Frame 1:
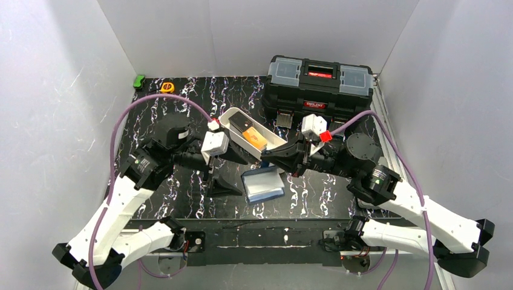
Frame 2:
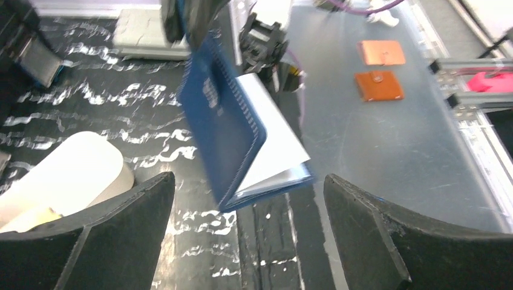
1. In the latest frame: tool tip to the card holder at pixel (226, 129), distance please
About 0.032 meters.
